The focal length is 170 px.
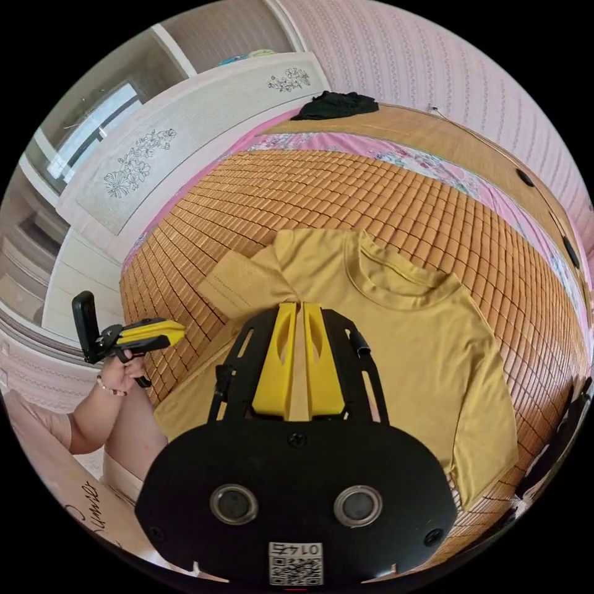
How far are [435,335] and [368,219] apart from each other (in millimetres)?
221

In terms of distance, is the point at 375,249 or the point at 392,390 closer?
the point at 392,390

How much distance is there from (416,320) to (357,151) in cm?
49.9

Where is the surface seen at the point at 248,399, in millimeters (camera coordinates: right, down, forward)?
(-19, 38, 60)

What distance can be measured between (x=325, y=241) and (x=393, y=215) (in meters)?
0.144

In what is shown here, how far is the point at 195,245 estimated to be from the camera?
1.268ft

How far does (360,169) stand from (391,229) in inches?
8.55

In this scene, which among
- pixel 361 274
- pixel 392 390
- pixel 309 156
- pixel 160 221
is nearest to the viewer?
pixel 392 390

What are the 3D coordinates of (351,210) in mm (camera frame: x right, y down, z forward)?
(106, -179, 297)

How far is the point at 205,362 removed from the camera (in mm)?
256

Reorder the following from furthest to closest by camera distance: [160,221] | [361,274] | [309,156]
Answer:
[160,221] > [309,156] > [361,274]

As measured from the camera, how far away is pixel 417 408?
16.3cm

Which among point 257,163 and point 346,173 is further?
point 257,163

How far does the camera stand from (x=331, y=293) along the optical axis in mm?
247

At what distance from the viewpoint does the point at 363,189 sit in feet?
1.020

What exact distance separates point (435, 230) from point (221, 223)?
18.40 inches

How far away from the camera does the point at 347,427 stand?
1.81 inches

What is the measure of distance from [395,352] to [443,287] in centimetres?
12.3

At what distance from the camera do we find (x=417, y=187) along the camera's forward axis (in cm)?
28.1

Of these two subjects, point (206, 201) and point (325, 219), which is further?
point (206, 201)

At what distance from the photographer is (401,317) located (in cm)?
20.9

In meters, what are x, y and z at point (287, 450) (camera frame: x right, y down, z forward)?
(-0.003, 0.044, 0.041)

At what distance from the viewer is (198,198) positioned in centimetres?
49.9
